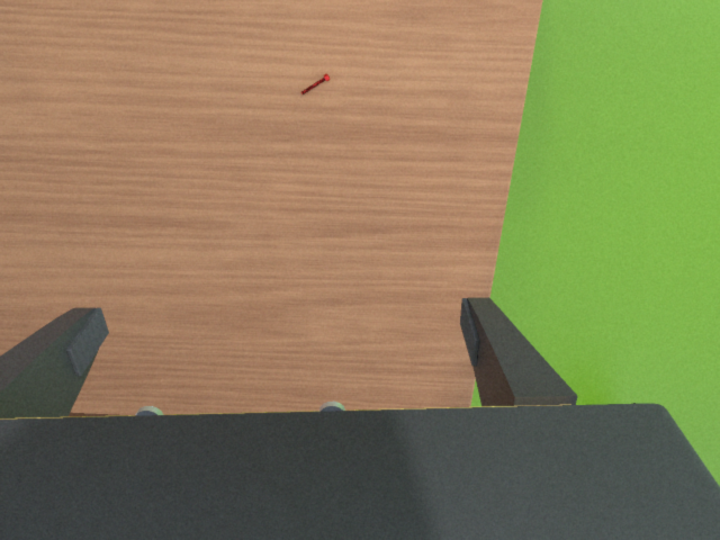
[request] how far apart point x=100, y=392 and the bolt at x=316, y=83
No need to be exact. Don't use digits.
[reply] four hundred ten millimetres
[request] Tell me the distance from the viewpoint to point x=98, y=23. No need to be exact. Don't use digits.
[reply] three hundred eighty-three millimetres
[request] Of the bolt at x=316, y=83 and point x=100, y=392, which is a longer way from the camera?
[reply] point x=100, y=392
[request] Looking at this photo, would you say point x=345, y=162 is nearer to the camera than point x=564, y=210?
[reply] yes
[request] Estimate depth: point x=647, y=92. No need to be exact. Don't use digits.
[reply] one thousand one hundred twenty-four millimetres
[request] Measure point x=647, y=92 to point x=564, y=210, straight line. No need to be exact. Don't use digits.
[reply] two hundred ninety-nine millimetres
